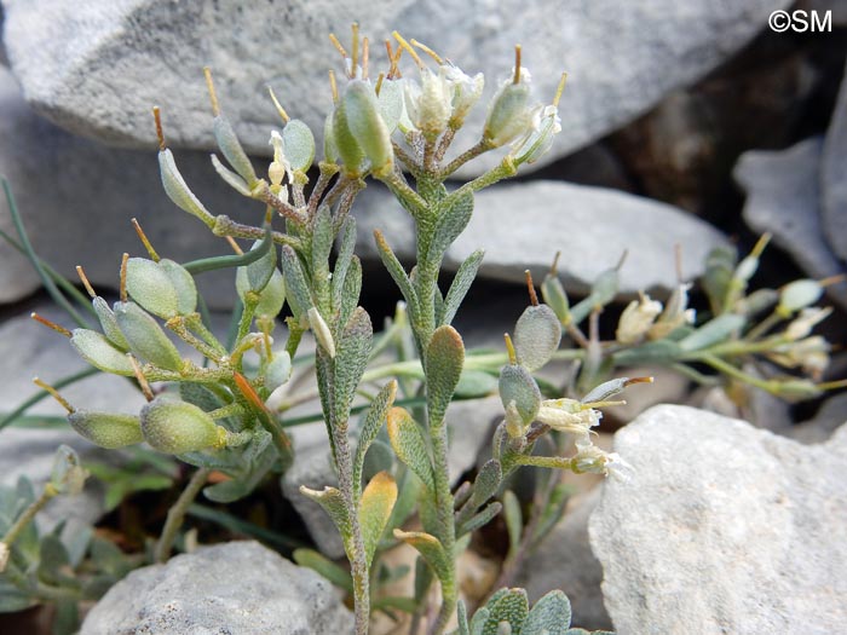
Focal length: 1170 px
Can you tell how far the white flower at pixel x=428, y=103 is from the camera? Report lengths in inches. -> Maybe 3.5 in.
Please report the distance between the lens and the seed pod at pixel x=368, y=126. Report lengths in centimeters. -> The seed pod at pixel x=368, y=126 sits about 8.6 cm away.
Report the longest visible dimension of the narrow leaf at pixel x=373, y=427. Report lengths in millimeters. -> around 10 mm
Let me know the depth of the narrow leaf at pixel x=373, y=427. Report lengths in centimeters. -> That's 9.7 cm.
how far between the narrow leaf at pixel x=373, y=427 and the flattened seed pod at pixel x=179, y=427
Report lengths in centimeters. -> ~1.6 cm
